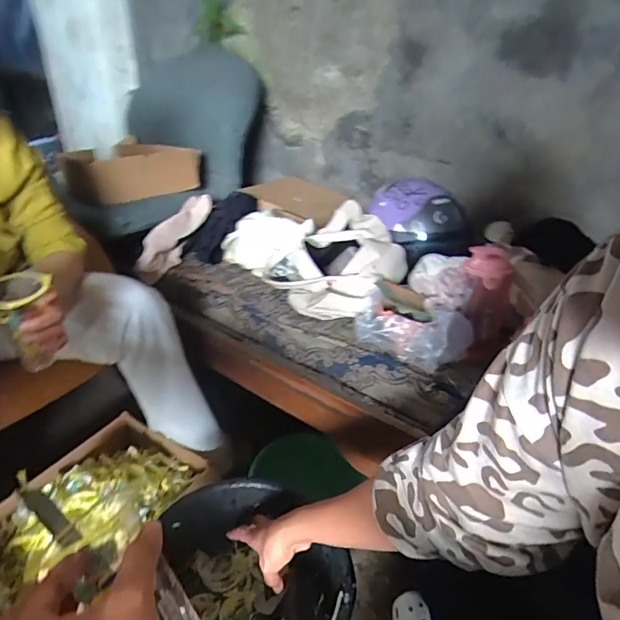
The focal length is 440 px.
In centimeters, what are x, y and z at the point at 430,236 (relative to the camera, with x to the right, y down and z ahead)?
(25.7, -15.6, 93.8)

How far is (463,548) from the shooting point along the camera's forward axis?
0.379 metres

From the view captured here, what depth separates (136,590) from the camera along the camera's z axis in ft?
0.732

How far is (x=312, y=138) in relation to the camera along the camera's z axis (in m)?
1.280

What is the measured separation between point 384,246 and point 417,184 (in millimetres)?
171

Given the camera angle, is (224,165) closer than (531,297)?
No

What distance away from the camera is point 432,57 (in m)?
0.989

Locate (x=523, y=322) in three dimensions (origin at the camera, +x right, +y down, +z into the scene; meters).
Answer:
(0.380, 0.022, 0.781)

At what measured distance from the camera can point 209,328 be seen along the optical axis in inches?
35.09

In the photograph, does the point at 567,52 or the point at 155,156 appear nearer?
the point at 567,52

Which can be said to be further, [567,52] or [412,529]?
[567,52]

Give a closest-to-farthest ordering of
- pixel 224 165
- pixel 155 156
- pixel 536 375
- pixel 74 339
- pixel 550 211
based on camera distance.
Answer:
pixel 536 375 < pixel 74 339 < pixel 550 211 < pixel 155 156 < pixel 224 165

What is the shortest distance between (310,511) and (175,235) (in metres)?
0.706

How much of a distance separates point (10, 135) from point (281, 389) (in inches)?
23.26

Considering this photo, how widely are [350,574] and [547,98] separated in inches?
36.66

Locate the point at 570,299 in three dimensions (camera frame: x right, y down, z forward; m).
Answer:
(0.147, -0.006, 0.247)

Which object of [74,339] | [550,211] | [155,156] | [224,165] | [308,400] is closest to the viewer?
[74,339]

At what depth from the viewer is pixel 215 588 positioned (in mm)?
626

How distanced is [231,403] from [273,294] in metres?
0.243

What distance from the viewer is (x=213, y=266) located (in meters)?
1.007

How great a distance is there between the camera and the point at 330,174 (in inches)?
49.78

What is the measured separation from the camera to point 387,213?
96.2cm

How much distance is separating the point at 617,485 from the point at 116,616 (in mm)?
271
